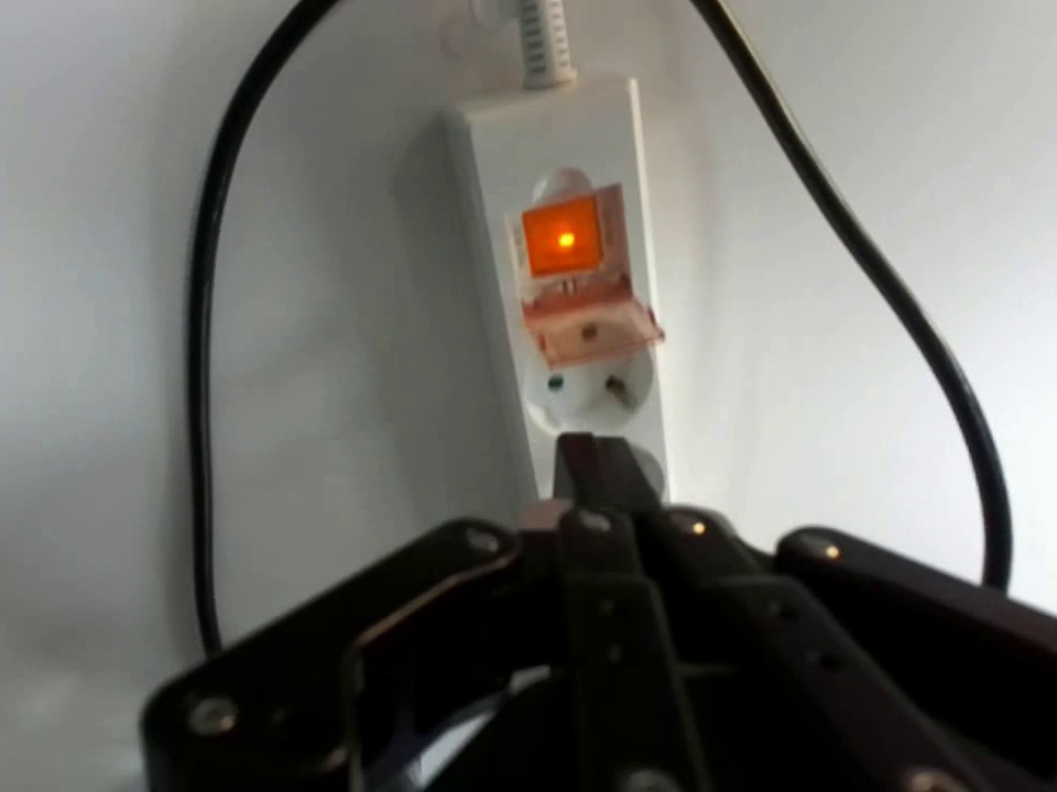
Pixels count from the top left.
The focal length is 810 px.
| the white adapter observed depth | 21.3 cm |
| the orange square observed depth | 22.3 cm |
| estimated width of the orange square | 2.1 cm |
